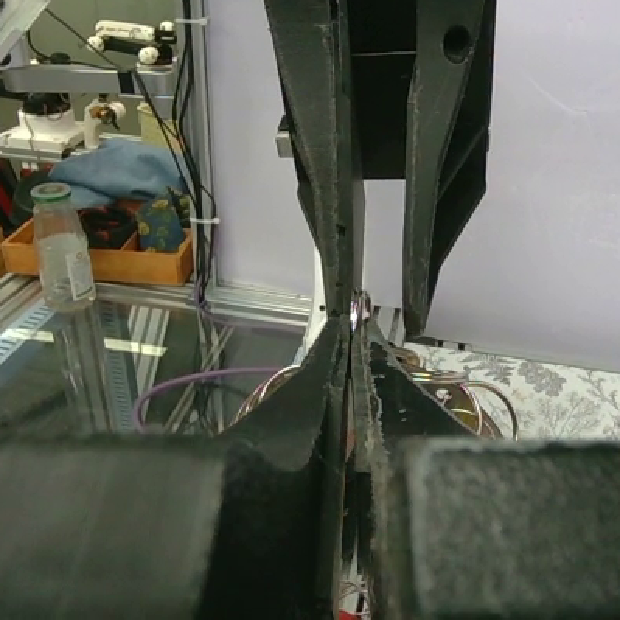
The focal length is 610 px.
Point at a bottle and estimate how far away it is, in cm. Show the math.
Pixel: (66, 278)
Opposite edges: (50, 184), (72, 310)
Span in pixels = √((72 − 50)² + (310 − 184)²) = 128 px
Real span ≈ 16.7 cm
Distance from the camera = focal length × real span / span in pixels = 610 × 16.7 / 128 = 79.6 cm
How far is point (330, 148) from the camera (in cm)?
16.9
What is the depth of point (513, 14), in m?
0.676
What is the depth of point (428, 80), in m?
0.165
